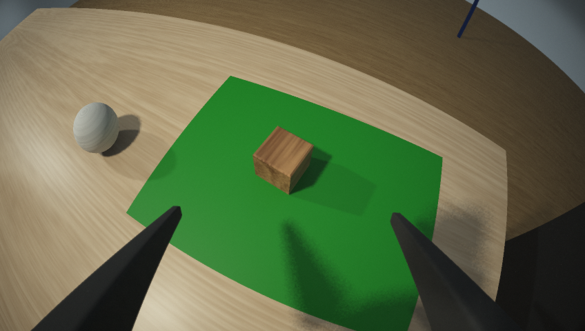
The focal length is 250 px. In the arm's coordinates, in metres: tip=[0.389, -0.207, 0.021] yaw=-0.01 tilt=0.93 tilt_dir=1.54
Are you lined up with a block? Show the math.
Block: pixel (282, 159)
Going straight down, the gripper lands at: (282, 250)
Error right in the picture ≈ -0.003 m
Error up in the picture ≈ 0.065 m
Picture right, in the arm's axes = (cos(yaw), sin(yaw)) = (cos(-0.01), sin(-0.01)) = (1.000, -0.010)
Picture up, in the arm's axes = (-sin(yaw), cos(yaw)) = (0.010, 1.000)
Move = error right × picture right + error up × picture up = -0.003 × (1.000, -0.010) + 0.065 × (0.010, 1.000) = (-0.002, 0.065) m
Target = tip + move = (0.389, -0.207) + (-0.002, 0.065) = (0.387, -0.142) m
Length of the move = √((-0.002)² + 0.065²) = 0.065 m
Lined up (within 0.02 m)? 0.065 ≥ 0.02, so no
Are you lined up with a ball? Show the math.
Ball: pixel (96, 127)
Going straight down, the gripper lands at: (282, 250)
Error right in the picture ≈ -0.194 m
Error up in the picture ≈ 0.089 m
Picture right, in the arm's axes = (cos(yaw), sin(yaw)) = (cos(-0.01), sin(-0.01)) = (1.000, -0.010)
Picture up, in the arm's axes = (-sin(yaw), cos(yaw)) = (0.010, 1.000)
Move = error right × picture right + error up × picture up = -0.194 × (1.000, -0.010) + 0.089 × (0.010, 1.000) = (-0.193, 0.091) m
Target = tip + move = (0.389, -0.207) + (-0.193, 0.091) = (0.196, -0.116) m
Length of the move = √((-0.193)² + 0.091²) = 0.213 m
Lined up (within 0.02 m)? 0.213 ≥ 0.02, so no
